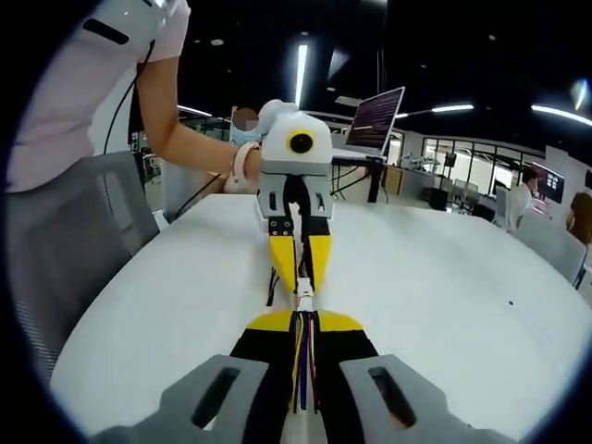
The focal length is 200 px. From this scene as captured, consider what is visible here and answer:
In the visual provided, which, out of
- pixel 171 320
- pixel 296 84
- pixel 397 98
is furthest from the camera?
pixel 296 84

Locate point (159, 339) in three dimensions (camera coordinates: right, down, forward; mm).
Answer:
(-129, 103, 121)

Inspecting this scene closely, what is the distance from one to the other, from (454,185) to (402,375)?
6.001 m

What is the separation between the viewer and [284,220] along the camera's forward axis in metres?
0.179

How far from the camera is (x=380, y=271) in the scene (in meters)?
0.261

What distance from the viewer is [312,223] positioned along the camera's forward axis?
7.17 inches

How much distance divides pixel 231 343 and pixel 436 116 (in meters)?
6.497

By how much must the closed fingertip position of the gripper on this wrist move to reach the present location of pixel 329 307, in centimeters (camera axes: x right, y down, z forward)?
(1.9, 3.1, 6.8)

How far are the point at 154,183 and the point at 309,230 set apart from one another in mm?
5185

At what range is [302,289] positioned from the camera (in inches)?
5.75

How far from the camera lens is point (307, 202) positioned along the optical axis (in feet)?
0.667

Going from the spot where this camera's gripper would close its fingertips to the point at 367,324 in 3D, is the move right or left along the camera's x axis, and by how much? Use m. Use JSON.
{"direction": "right", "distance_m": 0.055}

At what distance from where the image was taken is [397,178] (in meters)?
4.602

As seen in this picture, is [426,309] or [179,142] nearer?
[426,309]

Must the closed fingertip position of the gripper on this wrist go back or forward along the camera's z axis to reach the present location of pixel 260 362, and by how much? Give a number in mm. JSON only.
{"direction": "back", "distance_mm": 70}

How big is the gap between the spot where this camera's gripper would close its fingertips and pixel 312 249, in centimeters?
5.3

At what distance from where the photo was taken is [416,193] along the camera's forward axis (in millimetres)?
4612

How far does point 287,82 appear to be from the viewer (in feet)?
12.683

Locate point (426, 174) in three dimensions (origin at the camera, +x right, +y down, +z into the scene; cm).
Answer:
(340.3, -142.2, 440.6)

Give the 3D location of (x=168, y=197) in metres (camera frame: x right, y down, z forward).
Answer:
(-0.654, -0.144, 0.799)

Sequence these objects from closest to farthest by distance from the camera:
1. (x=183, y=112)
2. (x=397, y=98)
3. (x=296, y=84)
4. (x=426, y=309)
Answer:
(x=426, y=309)
(x=397, y=98)
(x=296, y=84)
(x=183, y=112)

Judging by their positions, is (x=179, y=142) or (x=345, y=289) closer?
(x=345, y=289)

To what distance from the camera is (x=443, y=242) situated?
1.212ft

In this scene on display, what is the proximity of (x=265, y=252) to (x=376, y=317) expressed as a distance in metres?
0.178

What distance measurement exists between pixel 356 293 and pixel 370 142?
0.535m

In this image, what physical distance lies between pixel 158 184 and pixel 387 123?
16.172ft

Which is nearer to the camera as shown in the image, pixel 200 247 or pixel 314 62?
pixel 200 247
